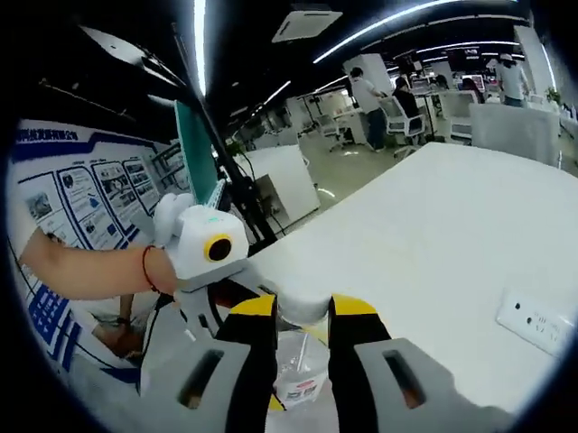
Using depth, how far is the spot at pixel <419, 87> from the spot at pixel <197, 189>?
A) 134 inches
B) 600 inches
C) 284 inches
D) 1270 inches
A) 134 inches
Where along the depth axis is the spot at pixel <151, 152>, counting from the camera?
A) 37 inches
B) 141 inches
C) 73 inches
B) 141 inches
Identify the one closer to the camera: the spot at pixel <394, 142> or the spot at pixel <197, 189>.
A) the spot at pixel <394, 142>
B) the spot at pixel <197, 189>
B) the spot at pixel <197, 189>
Distance from camera: which is greater, the spot at pixel <419, 87> or the spot at pixel <424, 214>?
A) the spot at pixel <424, 214>
B) the spot at pixel <419, 87>
B) the spot at pixel <419, 87>
camera distance: the spot at pixel <448, 148> less than the spot at pixel <344, 316>?
A) Yes
B) No
B) No
